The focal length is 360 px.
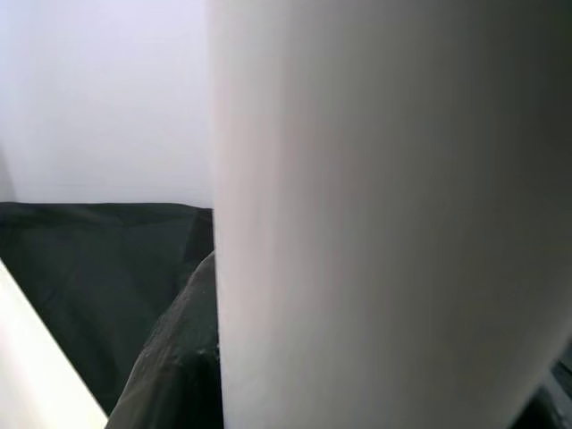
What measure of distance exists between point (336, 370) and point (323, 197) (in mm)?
36

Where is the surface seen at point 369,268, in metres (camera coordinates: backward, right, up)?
(-0.066, 0.015, -0.011)

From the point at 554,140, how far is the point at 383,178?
0.119ft

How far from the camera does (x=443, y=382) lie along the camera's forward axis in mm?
68

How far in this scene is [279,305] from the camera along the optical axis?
2.70 inches

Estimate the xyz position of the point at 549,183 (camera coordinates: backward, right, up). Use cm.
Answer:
(-7.4, 5.4, 0.5)

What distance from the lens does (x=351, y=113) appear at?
0.275 feet

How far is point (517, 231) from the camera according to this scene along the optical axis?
0.070m

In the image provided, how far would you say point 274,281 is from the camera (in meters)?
0.072

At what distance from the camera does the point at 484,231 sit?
6.6 cm

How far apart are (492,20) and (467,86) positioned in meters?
0.013

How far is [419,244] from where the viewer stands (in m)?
0.063

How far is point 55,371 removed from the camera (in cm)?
28.8

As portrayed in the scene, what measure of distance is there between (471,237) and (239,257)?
0.159ft
